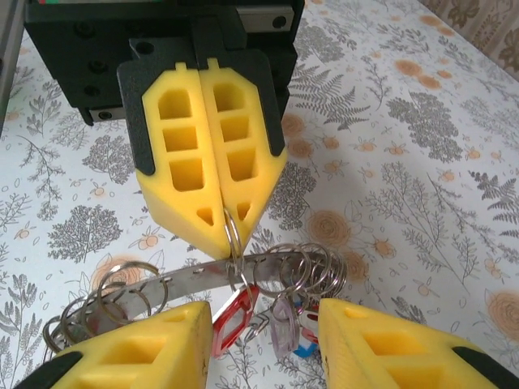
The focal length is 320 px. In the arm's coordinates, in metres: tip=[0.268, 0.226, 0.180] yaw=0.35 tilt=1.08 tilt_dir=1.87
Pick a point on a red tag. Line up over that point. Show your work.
Red tag: at (231, 319)
Going straight down, the gripper lands at: (243, 380)
Error right in the picture ≈ -0.010 m
Error up in the picture ≈ 0.005 m
Picture right, in the arm's axes = (cos(yaw), sin(yaw)) = (cos(0.35), sin(0.35)) = (0.939, 0.343)
Picture up, in the arm's axes = (-sin(yaw), cos(yaw)) = (-0.343, 0.939)
Move = error right × picture right + error up × picture up = -0.010 × (0.939, 0.343) + 0.005 × (-0.343, 0.939) = (-0.011, 0.001) m
Target = tip + move = (0.268, 0.226) + (-0.011, 0.001) = (0.257, 0.227) m
Length of the move = √((-0.011)² + 0.001²) = 0.011 m
Lined up to begin with (within 0.02 m)? 0.011 < 0.02, so yes
